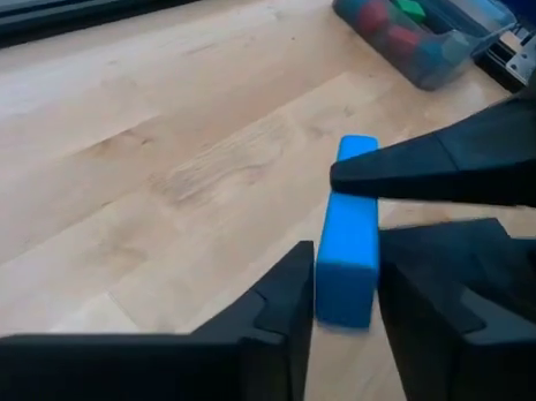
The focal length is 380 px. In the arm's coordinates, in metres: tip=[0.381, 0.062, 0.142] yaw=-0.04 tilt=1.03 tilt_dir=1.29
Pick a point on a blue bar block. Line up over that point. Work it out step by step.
Blue bar block: at (346, 264)
Spot straight below the gripper: (232, 367)
Offset right in the image ≈ -0.009 m (as if seen from straight overhead; perspective puts the point's pixel right of the landing spot)
Offset up in the image ≈ -0.011 m (as if seen from straight overhead; perspective puts the point's pixel above the landing spot)
Image right, in the arm's axes = (cos(yaw), sin(yaw)) = (cos(-0.04), sin(-0.04)) = (0.999, -0.040)
Image up, in the arm's axes = (-sin(yaw), cos(yaw)) = (0.040, 0.999)
Move = offset right × image right + offset up × image up = -0.009 × (0.999, -0.040) + (-0.011) × (0.040, 0.999) = (-0.009, -0.011) m
New position = tip + move = (0.381, 0.062) + (-0.009, -0.011) = (0.372, 0.051) m
Distance to move = √((-0.009)² + (-0.011)²) = 0.014 m
Lined up before moving (within 0.02 m)? 0.014 < 0.02, so yes
